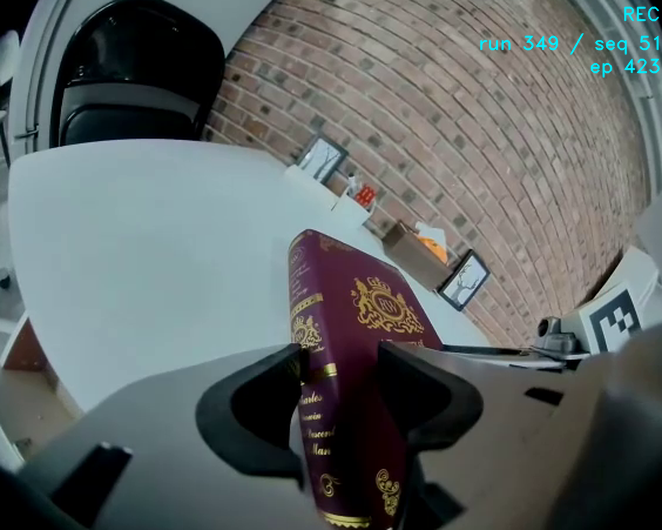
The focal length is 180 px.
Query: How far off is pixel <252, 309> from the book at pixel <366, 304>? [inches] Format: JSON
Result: {"estimate_in": 3.7}
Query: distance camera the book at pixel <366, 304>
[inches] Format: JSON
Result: {"estimate_in": 4.9}
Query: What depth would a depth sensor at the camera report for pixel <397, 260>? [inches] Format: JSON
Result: {"estimate_in": 19.0}
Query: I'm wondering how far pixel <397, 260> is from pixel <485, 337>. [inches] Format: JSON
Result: {"estimate_in": 28.1}
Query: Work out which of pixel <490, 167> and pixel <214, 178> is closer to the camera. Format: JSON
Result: {"estimate": "pixel <214, 178>"}
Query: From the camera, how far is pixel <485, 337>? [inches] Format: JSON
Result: {"estimate_in": 26.4}
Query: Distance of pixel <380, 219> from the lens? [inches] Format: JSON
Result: {"estimate_in": 22.1}
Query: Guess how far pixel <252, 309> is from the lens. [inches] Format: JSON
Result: {"estimate_in": 5.7}
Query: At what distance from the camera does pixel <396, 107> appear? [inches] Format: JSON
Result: {"estimate_in": 15.3}
